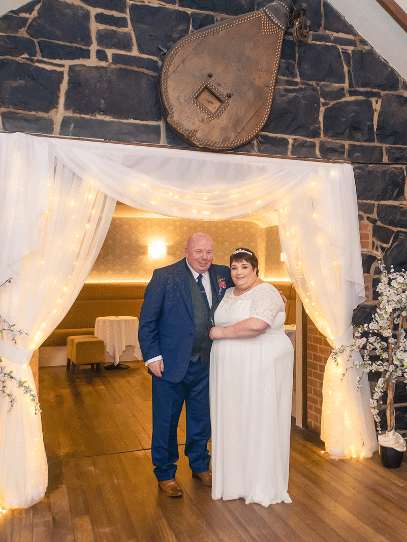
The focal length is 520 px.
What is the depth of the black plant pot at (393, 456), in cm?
371.1
